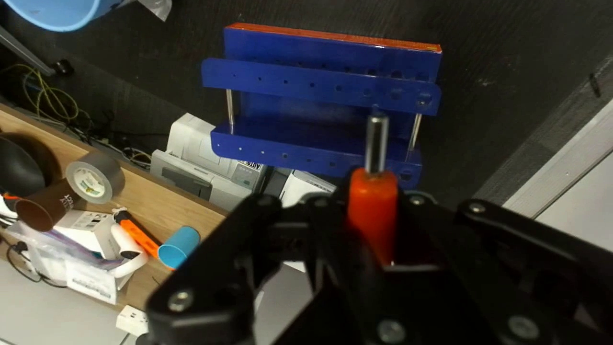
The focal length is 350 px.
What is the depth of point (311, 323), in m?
0.077
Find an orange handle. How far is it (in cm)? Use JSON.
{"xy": [374, 211], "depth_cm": 11.9}
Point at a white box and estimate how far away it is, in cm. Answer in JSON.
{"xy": [88, 225], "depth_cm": 93.9}
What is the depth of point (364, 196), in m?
0.118
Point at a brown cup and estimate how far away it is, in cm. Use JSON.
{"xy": [52, 205], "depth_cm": 81.3}
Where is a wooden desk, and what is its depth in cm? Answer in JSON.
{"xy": [158, 205], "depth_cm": 97.8}
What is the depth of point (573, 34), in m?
0.277
